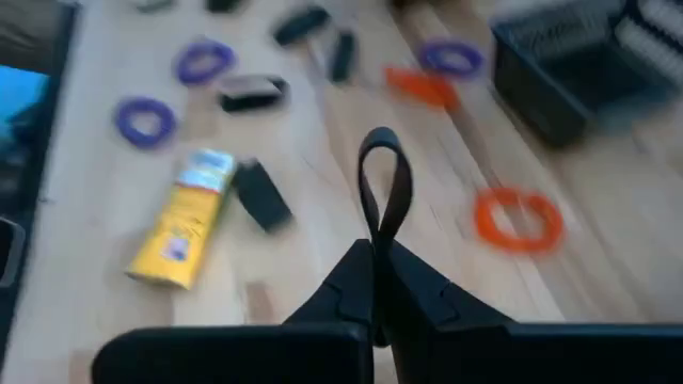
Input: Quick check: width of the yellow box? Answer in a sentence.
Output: That'd be about 3.5 centimetres.
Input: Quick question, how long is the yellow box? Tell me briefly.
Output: Around 9.5 centimetres, longest side.
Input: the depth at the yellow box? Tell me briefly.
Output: Roughly 21.3 centimetres from the viewpoint.
